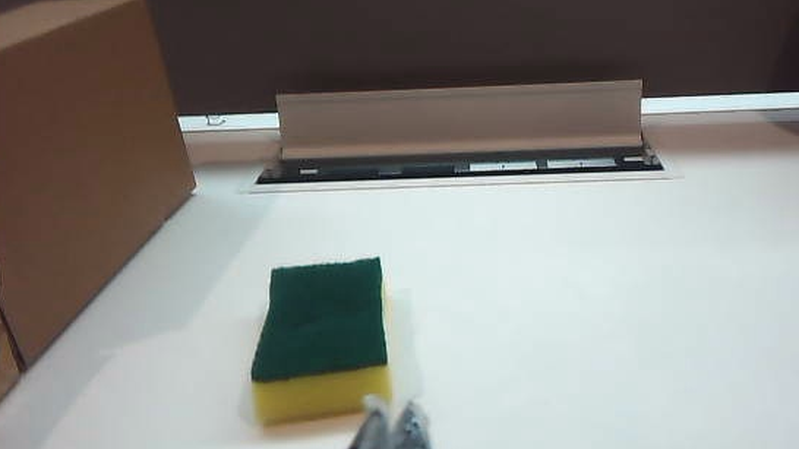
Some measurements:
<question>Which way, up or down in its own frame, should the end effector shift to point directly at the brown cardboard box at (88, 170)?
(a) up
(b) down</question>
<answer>b</answer>
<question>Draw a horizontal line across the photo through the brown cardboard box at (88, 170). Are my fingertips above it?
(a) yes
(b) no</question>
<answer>b</answer>
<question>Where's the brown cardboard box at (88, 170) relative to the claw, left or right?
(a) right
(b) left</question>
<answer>b</answer>
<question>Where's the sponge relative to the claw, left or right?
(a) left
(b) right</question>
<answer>a</answer>
